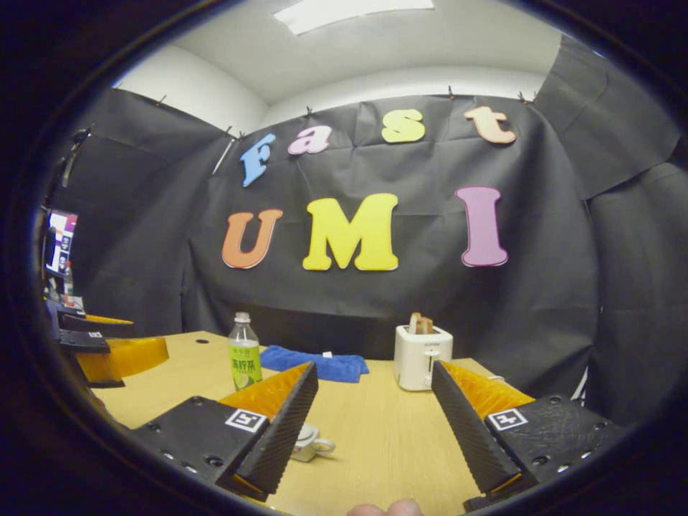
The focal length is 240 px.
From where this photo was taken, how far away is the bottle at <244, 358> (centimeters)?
34.0
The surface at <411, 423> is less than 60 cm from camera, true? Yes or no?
Yes.
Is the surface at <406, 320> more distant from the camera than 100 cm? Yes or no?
No.
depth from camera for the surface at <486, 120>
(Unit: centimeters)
72.1
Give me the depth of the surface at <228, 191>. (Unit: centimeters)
114.7
